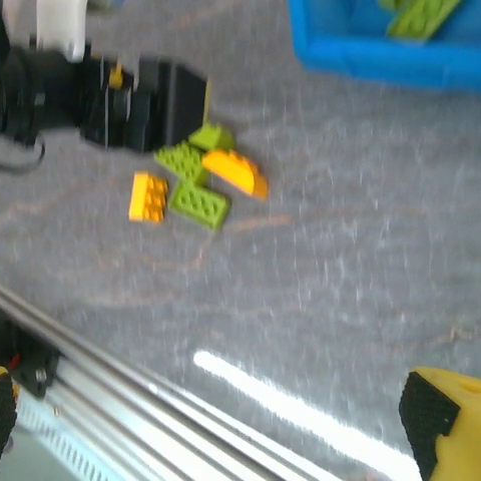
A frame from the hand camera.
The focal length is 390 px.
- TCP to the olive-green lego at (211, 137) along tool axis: 30.9 cm.
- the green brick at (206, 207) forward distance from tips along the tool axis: 29.5 cm.
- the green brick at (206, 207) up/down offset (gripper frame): Down by 7.2 cm.
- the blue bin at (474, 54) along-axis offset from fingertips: 20.0 cm.
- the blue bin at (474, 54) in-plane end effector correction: Right by 16.8 cm, up by 6.9 cm.
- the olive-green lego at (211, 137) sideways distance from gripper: Right by 0.6 cm.
